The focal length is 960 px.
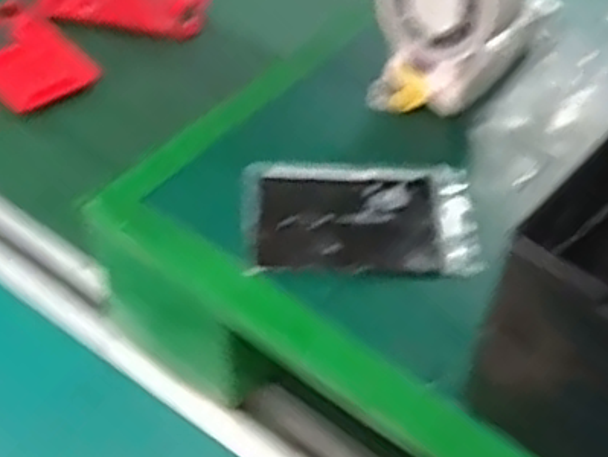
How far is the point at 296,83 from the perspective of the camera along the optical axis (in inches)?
21.49

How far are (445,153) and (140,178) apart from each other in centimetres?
16.5

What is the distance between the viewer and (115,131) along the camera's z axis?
2.220 feet

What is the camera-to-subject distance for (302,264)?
45.7cm

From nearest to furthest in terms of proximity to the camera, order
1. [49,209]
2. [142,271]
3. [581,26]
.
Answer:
[142,271], [581,26], [49,209]

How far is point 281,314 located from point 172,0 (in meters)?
0.389

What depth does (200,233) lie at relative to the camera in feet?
1.528

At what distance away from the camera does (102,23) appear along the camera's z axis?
2.442ft

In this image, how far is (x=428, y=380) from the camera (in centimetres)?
42.0

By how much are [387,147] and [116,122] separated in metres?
0.235

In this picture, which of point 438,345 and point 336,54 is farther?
point 336,54

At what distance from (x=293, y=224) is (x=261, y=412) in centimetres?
12.3

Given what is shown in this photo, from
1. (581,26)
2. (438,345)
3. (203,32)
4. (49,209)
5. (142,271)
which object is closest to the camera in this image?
(438,345)

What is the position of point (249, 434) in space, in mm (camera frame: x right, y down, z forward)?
(-30, 115, 531)

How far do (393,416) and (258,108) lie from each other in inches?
7.67

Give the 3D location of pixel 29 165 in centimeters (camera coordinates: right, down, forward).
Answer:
(-18.9, -4.3, 67.1)

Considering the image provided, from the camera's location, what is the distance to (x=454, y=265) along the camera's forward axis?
463 mm

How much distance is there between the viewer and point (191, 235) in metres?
0.466

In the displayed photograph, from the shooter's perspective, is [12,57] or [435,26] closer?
[435,26]

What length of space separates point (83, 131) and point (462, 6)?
30.6 centimetres

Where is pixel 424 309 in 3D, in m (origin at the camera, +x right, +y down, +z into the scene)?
(0.056, 0.038, 0.442)

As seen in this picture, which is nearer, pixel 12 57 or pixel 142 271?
pixel 142 271

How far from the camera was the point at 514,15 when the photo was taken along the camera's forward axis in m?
0.524
